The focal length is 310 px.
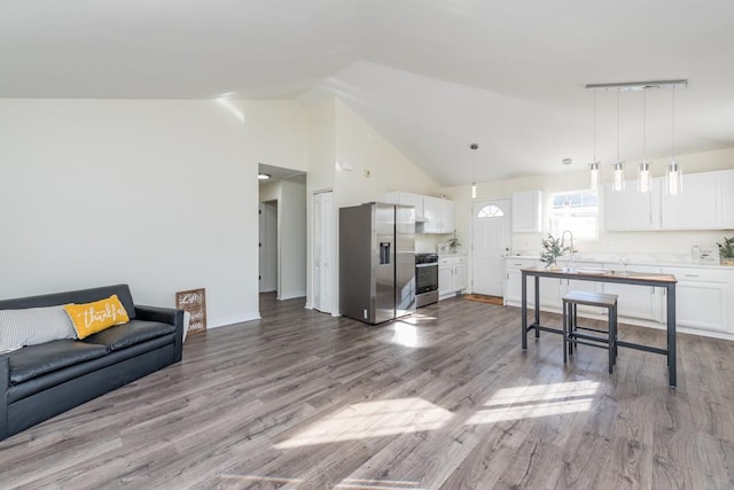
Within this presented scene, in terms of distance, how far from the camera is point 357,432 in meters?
2.16

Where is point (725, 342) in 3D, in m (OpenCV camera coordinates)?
(4.53, 1.23, 3.92)

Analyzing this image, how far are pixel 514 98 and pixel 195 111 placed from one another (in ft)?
14.4

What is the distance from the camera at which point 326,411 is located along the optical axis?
2412 mm

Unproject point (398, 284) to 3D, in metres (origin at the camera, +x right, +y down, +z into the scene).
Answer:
(0.52, 0.65, 5.16)

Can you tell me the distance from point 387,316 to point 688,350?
3.72 meters

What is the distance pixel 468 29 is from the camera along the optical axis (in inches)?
112

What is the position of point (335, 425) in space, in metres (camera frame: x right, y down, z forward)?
(-0.23, 1.30, 2.24)

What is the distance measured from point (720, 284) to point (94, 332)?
7.27m

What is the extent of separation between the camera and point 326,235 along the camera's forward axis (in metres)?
5.46

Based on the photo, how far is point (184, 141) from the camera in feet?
14.0

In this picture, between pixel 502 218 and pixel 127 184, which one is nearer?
pixel 127 184

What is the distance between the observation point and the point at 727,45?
8.26 ft

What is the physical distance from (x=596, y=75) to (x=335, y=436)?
4.16 metres

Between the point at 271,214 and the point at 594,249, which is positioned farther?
the point at 271,214

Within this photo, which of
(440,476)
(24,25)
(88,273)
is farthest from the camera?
(88,273)

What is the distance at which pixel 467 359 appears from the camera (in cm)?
340

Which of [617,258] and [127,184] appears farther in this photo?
[617,258]

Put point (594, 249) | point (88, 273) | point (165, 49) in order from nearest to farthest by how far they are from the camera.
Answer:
point (165, 49), point (88, 273), point (594, 249)

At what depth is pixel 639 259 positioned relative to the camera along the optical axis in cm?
493

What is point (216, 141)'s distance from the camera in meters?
4.58

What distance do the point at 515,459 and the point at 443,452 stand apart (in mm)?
429

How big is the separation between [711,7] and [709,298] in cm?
375
